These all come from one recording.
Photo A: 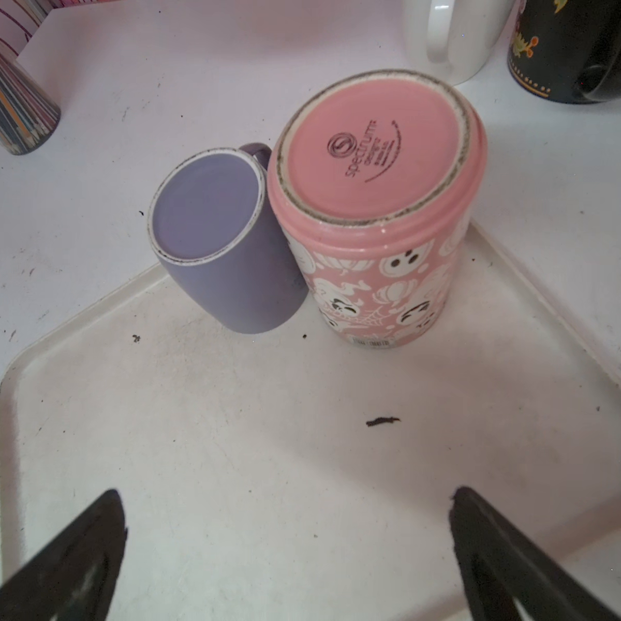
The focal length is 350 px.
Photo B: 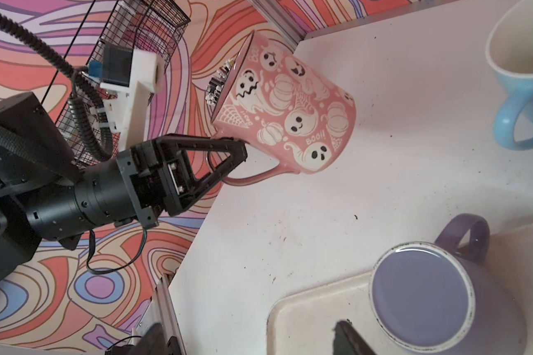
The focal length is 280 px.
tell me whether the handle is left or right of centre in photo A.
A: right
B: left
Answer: A
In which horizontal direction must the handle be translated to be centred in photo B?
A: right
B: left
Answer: B
